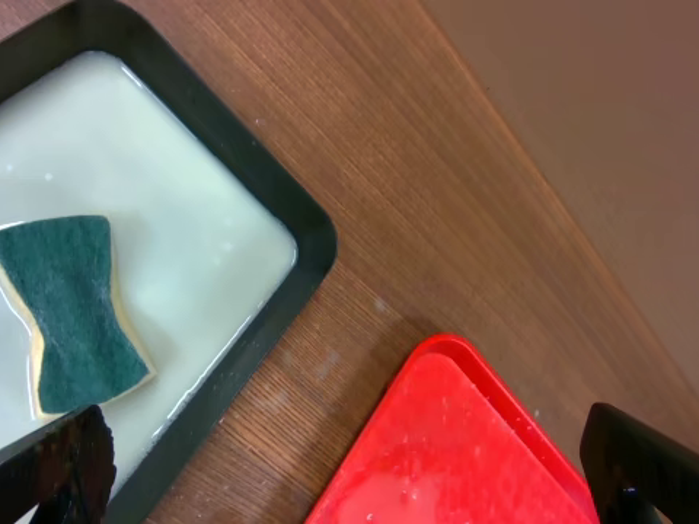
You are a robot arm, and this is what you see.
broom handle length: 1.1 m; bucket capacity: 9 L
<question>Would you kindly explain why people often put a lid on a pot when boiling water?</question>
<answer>A lid traps heat, so the water boils sooner and uses less energy.</answer>
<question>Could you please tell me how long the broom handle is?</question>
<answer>1.1 m</answer>
<question>Can you tell me which is farther away, pixel (67, 26) or pixel (529, 219)?</question>
<answer>Pixel (529, 219).</answer>
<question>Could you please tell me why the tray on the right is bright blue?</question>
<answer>The tray on the right is actually red, not blue.</answer>
<question>I want to know how far the green sponge @ (63, 313) is from the camera. Measure in millimeters.</question>
<answer>211 millimetres.</answer>
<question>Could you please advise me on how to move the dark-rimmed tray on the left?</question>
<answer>Keep it level to avoid spilling the liquid.</answer>
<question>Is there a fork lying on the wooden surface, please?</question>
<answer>No, there isn't.</answer>
<question>What's the depth to pixel (118, 415), in millimeters?</question>
<answer>241 millimetres.</answer>
<question>What's the distance from my viewpoint to pixel (152, 497), in millimeters?</question>
<answer>244 millimetres.</answer>
